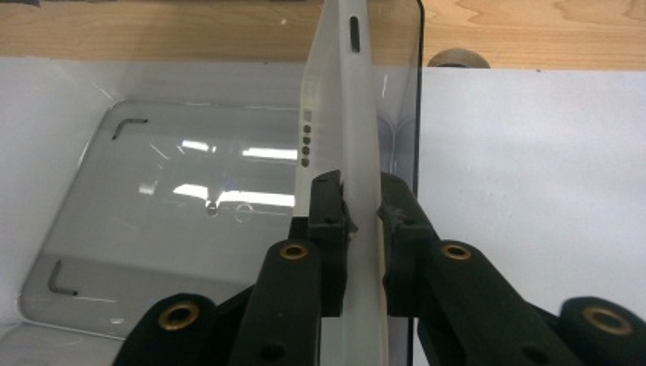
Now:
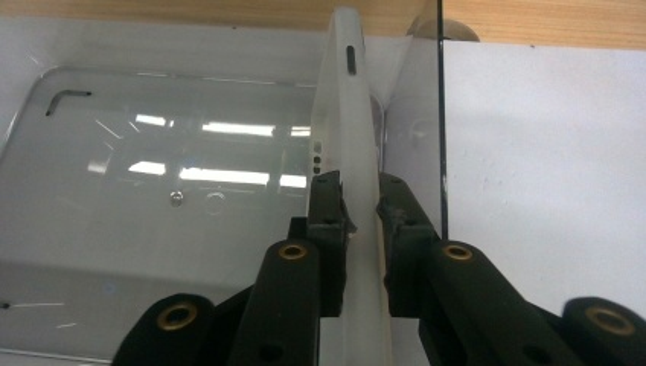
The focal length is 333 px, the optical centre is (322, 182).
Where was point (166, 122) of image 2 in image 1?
[209, 148]
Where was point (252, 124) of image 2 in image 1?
[279, 145]
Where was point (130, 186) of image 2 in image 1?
[175, 199]
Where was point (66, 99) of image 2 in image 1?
[128, 126]
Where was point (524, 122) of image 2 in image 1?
[530, 141]
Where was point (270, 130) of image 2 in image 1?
[296, 153]
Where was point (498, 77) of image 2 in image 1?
[505, 99]
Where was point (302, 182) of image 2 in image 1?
hidden
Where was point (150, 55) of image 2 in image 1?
[195, 88]
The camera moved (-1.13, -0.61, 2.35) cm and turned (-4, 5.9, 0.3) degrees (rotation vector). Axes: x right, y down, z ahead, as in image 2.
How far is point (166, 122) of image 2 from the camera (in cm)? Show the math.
Match in image 1: (209, 148)
Lens distortion: small
Corrected for the turn = (209, 148) rotated by (4, -5.9, -0.3) degrees = (168, 123)
Shift in x = 168 - 166 = 2 px, too small to triangulate
Depth ~ 20.2 cm
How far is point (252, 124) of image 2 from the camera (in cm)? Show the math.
Match in image 1: (279, 145)
Lens distortion: small
Corrected for the turn = (279, 145) rotated by (4, -5.9, -0.3) degrees = (243, 121)
Shift in x = 243 - 252 = -9 px, too small to triangulate
Depth ~ 20.1 cm
